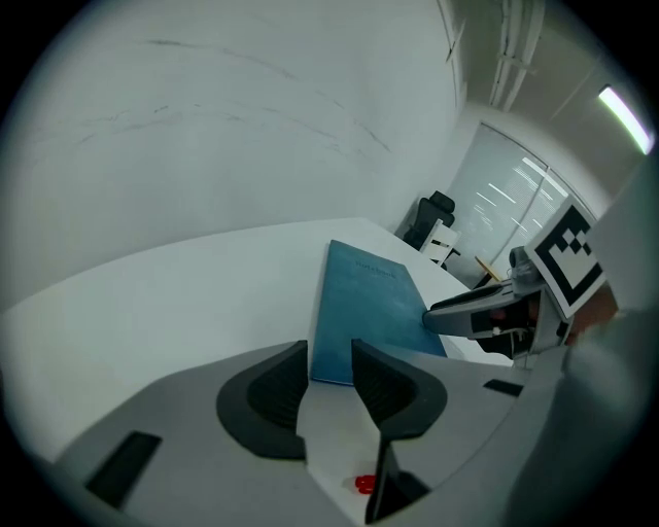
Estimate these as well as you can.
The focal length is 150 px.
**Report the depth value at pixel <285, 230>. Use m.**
approximately 0.261 m

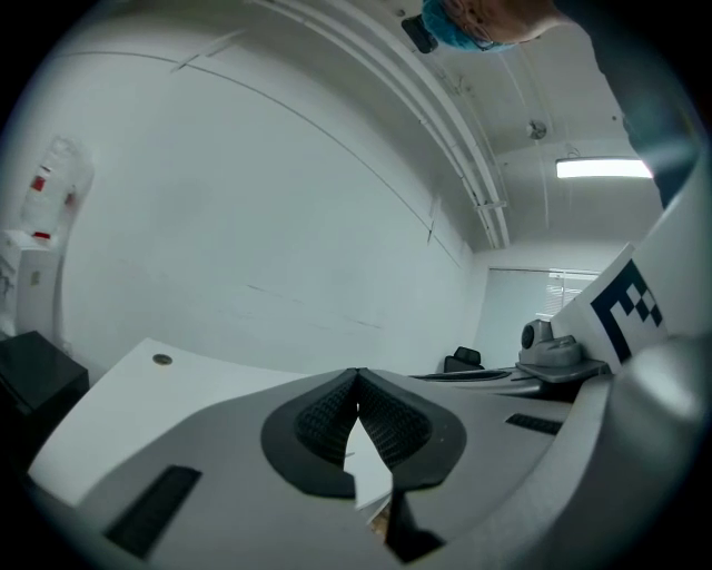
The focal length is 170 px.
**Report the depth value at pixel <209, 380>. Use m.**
approximately 0.391 m

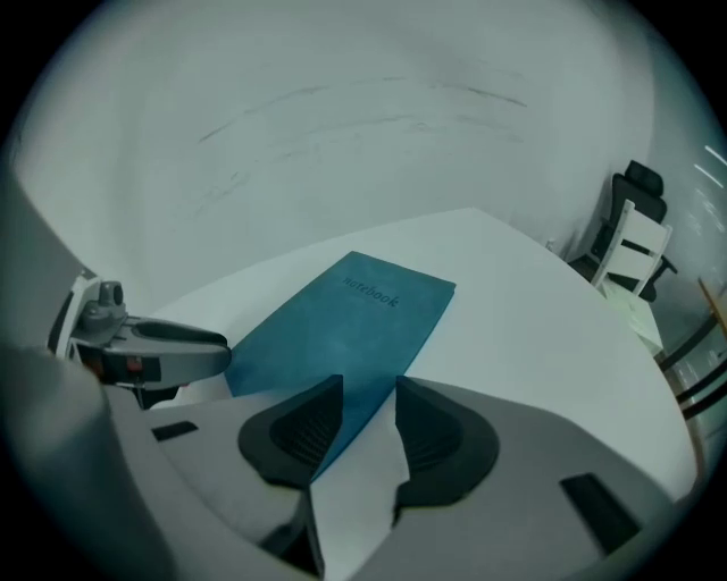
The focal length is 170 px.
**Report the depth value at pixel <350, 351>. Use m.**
approximately 0.134 m

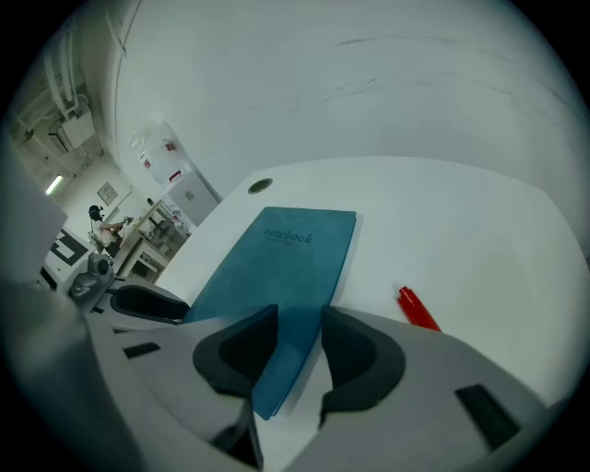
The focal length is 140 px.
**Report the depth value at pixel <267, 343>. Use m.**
approximately 0.084 m

